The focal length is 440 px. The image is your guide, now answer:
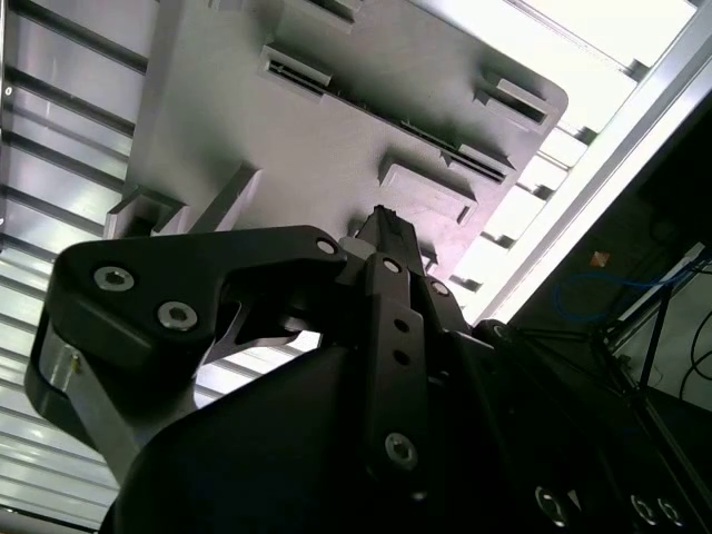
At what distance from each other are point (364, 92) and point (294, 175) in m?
0.064

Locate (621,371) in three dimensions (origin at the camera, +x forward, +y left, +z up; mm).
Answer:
(1139, -696, -281)

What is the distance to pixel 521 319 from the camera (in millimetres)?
1315

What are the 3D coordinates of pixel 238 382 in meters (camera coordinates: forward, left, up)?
(0.374, 0.099, -0.101)

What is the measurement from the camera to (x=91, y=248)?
0.080m

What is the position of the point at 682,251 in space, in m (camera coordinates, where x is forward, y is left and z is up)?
(1.177, -0.886, 0.031)

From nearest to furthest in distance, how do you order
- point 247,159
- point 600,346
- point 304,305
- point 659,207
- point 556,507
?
point 556,507, point 304,305, point 247,159, point 659,207, point 600,346

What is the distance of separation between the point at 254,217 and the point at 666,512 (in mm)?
248

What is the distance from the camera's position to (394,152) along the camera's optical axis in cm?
25.8

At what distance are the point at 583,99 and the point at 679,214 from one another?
1132 millimetres

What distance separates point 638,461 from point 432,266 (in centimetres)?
19.6

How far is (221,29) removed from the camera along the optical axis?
0.227 metres

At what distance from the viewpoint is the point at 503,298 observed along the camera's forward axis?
319 mm

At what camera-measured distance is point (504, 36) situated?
22.7 centimetres

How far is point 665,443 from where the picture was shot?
980mm

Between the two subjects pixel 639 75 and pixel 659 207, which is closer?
pixel 639 75

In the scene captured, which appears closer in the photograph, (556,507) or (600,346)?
(556,507)

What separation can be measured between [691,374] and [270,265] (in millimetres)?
1618

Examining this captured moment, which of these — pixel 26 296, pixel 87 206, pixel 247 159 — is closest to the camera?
pixel 247 159

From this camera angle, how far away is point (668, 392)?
134.7 centimetres

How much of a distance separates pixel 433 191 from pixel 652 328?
119.4cm

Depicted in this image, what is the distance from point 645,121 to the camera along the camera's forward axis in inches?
9.80

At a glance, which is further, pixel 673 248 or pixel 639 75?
pixel 673 248
